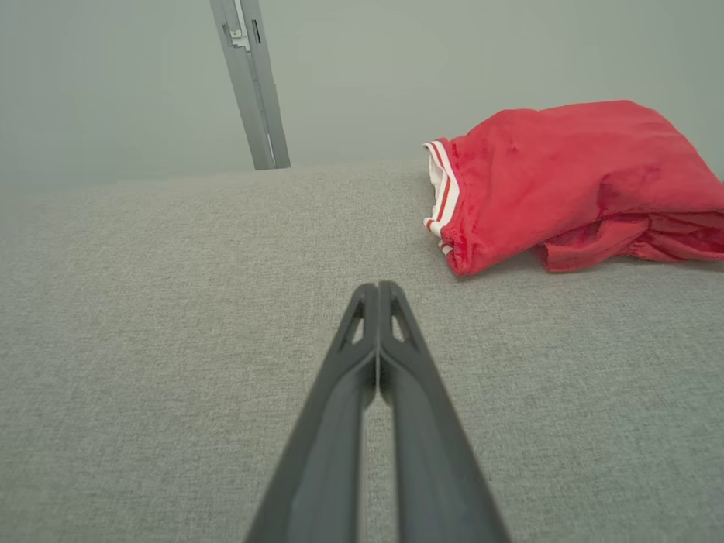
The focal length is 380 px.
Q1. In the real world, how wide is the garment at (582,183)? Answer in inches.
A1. The garment at (582,183) is approximately 7.3in in width.

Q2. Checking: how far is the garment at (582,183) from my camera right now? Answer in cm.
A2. The garment at (582,183) has a depth from the camera of 24.2cm.

